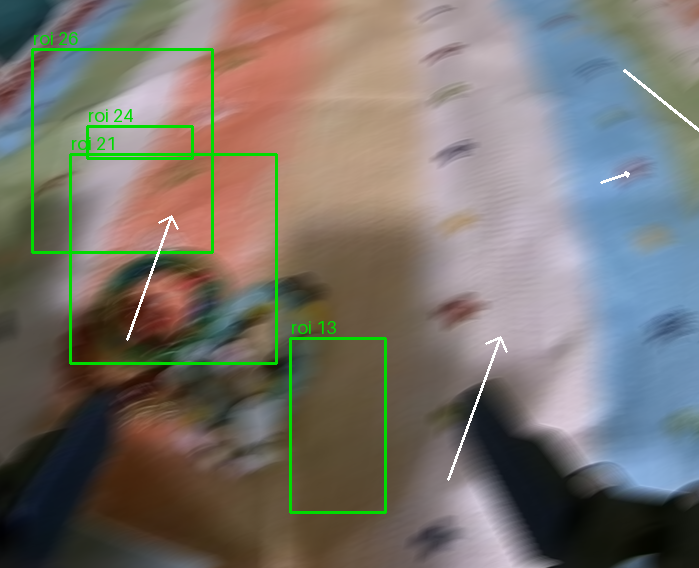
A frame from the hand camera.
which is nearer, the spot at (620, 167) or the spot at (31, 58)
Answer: spot at (620, 167)
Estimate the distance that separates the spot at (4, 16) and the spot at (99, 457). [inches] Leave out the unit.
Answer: 31.5
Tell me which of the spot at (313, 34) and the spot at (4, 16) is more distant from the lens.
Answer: spot at (4, 16)
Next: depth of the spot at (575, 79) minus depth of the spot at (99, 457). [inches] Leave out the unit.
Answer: 8.2
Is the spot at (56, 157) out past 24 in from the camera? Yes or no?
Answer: No
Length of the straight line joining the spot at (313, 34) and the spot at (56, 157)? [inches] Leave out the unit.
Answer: 10.6
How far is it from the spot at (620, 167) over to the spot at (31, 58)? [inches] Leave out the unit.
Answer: 29.4
